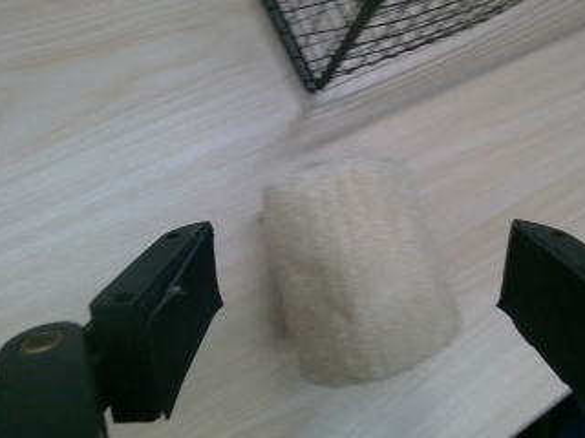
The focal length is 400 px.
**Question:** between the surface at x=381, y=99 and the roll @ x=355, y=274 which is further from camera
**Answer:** surface at x=381, y=99

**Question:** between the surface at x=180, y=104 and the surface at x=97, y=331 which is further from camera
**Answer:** surface at x=180, y=104

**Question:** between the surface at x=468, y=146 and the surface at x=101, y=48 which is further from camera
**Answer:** surface at x=468, y=146

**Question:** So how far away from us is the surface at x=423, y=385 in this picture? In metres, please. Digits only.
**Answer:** 0.197

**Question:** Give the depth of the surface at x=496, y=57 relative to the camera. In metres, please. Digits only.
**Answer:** 0.224

